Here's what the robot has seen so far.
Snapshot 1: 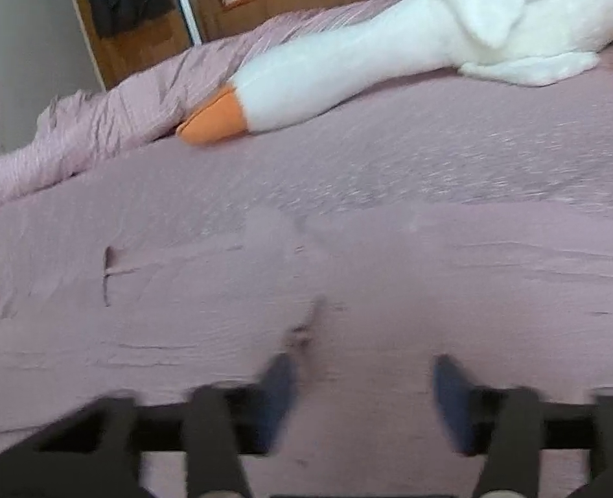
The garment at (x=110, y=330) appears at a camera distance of 33.3 centimetres.
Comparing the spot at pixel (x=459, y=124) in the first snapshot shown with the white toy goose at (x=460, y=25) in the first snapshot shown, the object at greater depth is the white toy goose at (x=460, y=25) in the first snapshot shown.
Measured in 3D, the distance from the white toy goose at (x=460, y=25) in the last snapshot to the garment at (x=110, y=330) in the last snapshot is 61.5 centimetres.
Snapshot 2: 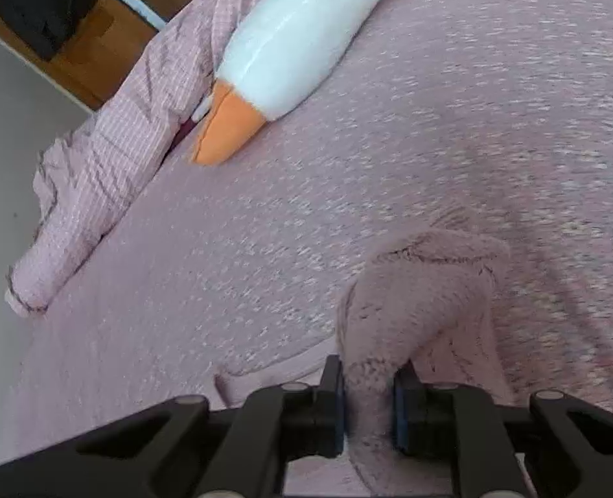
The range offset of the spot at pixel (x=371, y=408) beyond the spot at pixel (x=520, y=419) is 3.1 centimetres.
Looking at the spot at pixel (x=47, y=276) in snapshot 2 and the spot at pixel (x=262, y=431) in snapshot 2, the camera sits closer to the spot at pixel (x=262, y=431) in snapshot 2.
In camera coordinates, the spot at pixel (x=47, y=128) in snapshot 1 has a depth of 126.3 centimetres.
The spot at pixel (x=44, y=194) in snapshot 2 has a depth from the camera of 120.0 centimetres.
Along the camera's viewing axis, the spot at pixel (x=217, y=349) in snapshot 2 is 42.4 centimetres out.
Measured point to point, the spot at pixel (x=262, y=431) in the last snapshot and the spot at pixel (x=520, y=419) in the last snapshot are 5.0 centimetres apart.
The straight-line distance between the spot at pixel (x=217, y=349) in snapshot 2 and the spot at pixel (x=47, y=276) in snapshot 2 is 64.6 centimetres.
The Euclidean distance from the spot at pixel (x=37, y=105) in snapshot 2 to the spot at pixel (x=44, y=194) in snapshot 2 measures 219.9 centimetres.
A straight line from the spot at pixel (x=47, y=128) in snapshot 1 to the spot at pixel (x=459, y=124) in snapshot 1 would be 124.2 centimetres long.
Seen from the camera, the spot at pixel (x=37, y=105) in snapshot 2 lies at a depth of 287.2 centimetres.
